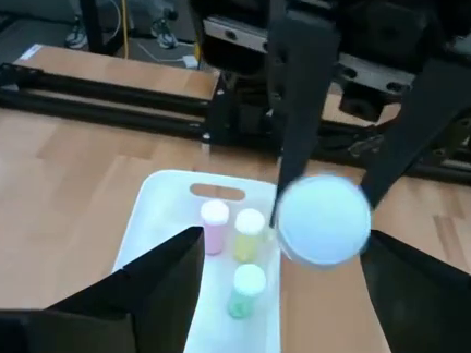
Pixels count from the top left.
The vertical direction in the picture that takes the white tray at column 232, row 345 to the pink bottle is up.
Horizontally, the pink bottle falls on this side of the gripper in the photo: left
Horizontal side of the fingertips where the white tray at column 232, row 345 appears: left
